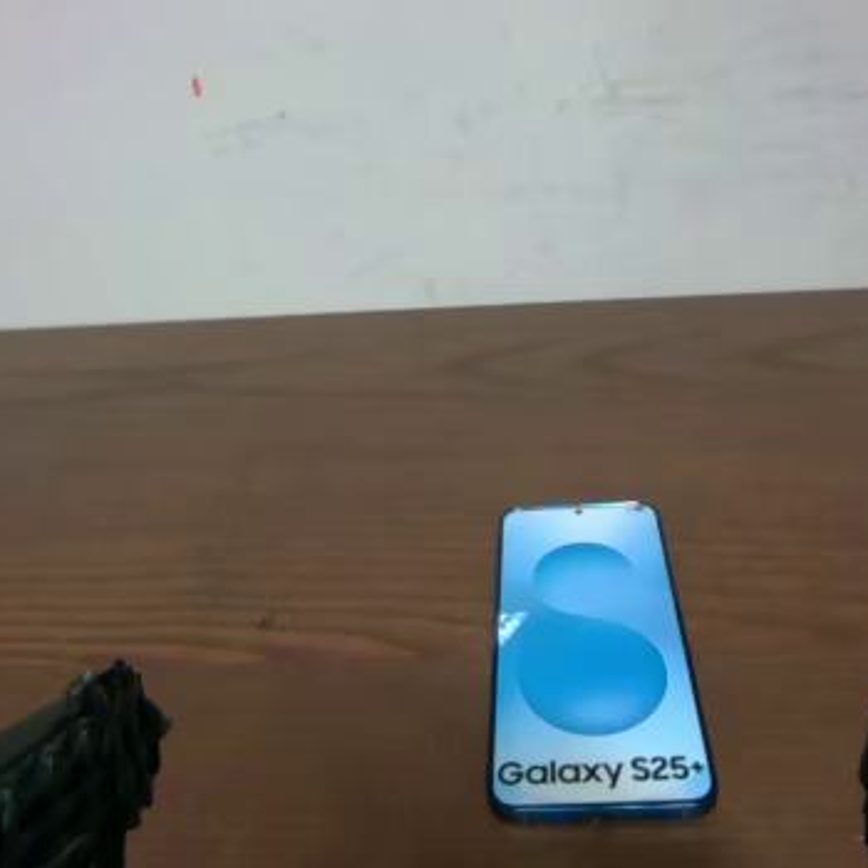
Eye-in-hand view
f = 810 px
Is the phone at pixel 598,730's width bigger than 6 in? no
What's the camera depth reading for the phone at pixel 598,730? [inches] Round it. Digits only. 11
